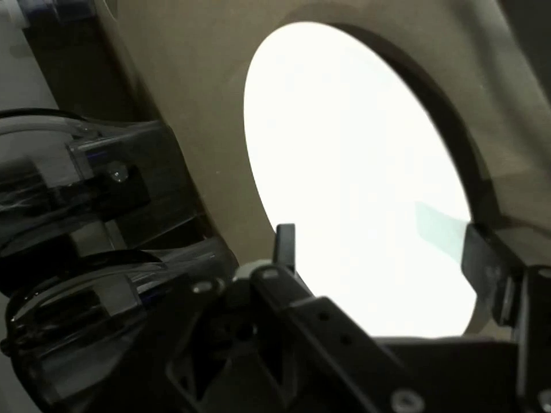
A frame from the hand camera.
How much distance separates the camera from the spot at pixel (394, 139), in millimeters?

191 mm.

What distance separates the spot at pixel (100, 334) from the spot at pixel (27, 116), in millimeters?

259 mm.

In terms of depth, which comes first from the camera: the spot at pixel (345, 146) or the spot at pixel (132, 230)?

The spot at pixel (345, 146).

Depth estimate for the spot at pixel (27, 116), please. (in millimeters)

489 mm.

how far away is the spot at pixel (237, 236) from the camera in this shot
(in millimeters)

506 mm.

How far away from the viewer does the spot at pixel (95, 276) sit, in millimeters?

482 mm.

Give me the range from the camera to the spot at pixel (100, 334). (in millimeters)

505 mm.

